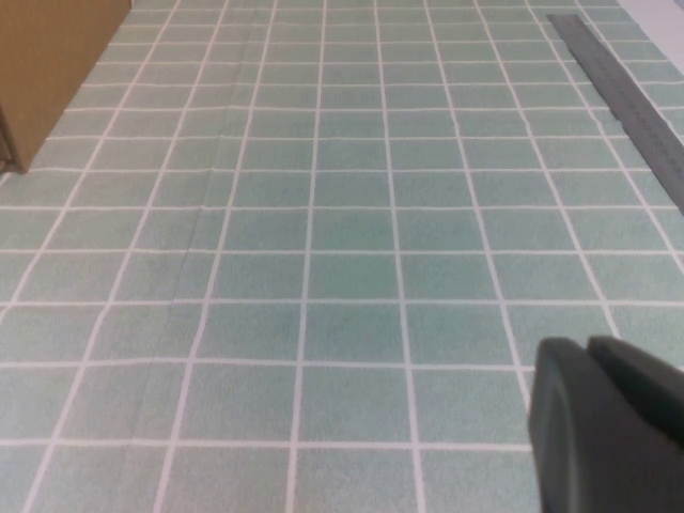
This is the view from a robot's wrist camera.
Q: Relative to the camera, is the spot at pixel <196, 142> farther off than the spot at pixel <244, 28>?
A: no
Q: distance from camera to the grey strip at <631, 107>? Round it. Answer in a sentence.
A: The z-distance from the camera to the grey strip at <631, 107> is 18 in.
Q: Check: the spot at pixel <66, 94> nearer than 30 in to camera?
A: yes
